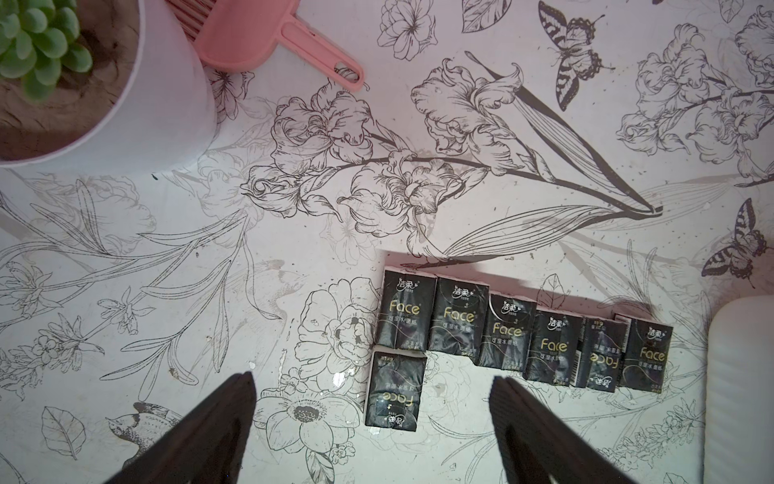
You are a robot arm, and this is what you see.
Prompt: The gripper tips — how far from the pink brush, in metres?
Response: 0.278 meters

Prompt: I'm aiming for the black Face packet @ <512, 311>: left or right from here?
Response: Right

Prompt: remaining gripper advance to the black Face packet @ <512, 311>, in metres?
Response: 0.127 meters

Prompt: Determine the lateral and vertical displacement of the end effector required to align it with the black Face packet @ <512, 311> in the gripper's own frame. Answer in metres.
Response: Right: 0.122 meters / down: 0.077 meters

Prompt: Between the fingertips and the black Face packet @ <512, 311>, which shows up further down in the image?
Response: The fingertips

